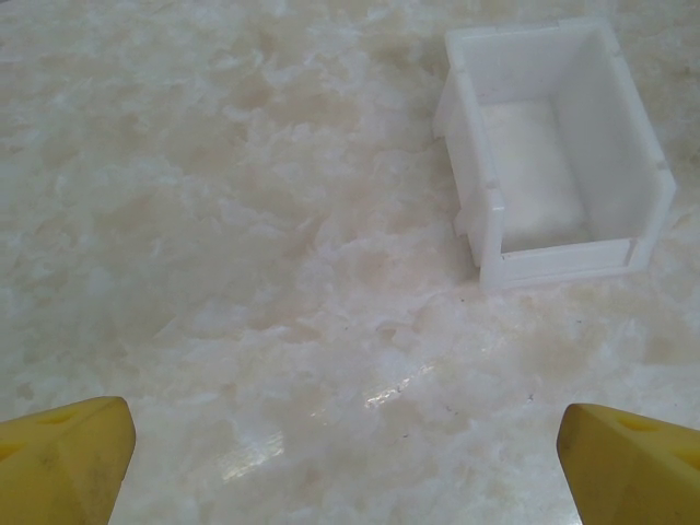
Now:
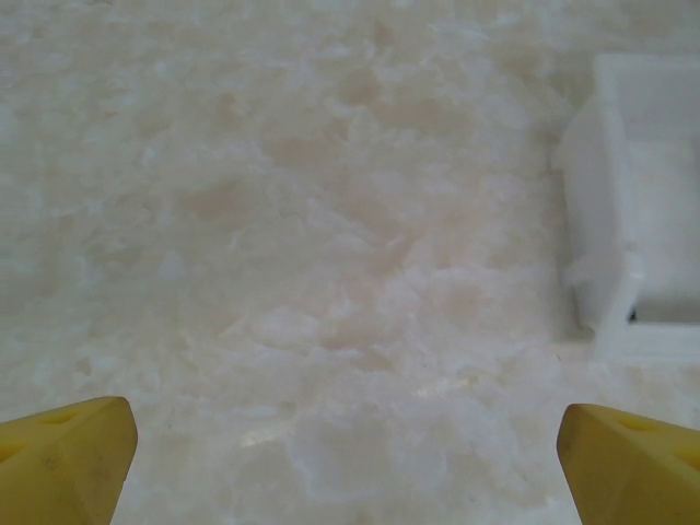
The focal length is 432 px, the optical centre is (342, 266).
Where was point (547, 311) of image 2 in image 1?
[446, 261]
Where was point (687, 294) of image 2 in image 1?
[559, 227]
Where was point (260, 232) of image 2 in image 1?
[180, 236]
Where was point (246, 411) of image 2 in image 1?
[190, 401]
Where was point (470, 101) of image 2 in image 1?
[354, 90]
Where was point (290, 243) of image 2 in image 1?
[209, 242]
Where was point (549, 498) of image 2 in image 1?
[471, 421]
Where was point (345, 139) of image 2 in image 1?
[246, 140]
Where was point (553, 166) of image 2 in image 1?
[434, 136]
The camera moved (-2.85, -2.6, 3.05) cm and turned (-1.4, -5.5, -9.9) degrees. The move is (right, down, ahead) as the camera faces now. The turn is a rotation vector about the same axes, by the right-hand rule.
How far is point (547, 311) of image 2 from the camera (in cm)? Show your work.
Match in image 1: (446, 261)
Lens distortion: small
Without the rotation = (446, 261) rotated by (1.4, 5.5, 9.9) degrees = (491, 272)
Disparity in x = 491 − 547 = -56 px
Pixels from centre = 491 − 342 = 149 px
Depth = (focal length × move right − pixels from centre × move ahead) / disparity = (432 × (-2.85) − 149 × 3.05) / (-56) = (-1231.2 − 454.45) / (-56) = -1685.65 / (-56) = 30.1 cm
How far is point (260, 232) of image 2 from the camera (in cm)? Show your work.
Match in image 1: (180, 236)
Lens distortion: small
Without the rotation = (180, 236) rotated by (1.4, 5.5, 9.9) degrees = (233, 203)
Disparity in y = 203 − 232 = -29 px
Pixels from centre = 203 − 266 = -63 px
Depth = (focal length × move down − pixels from centre × move ahead) / disparity = (432 × (-2.6) − (-63) × 3.05) / (-29) = (-1123.2 − (-192.15)) / (-29) = -931.05 / (-29) = 32.1 cm
